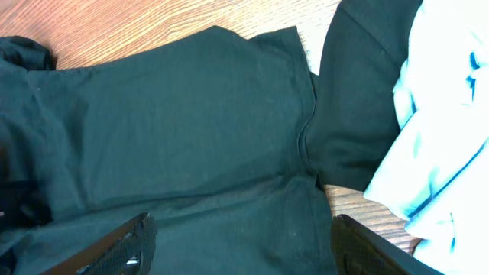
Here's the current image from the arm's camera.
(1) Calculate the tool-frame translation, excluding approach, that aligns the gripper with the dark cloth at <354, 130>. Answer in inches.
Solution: 4.2 inches right, 0.8 inches down
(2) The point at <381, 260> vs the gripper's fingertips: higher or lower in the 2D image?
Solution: lower
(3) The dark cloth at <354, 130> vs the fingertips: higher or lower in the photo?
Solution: higher
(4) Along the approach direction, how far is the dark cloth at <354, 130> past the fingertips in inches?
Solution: about 5.7 inches
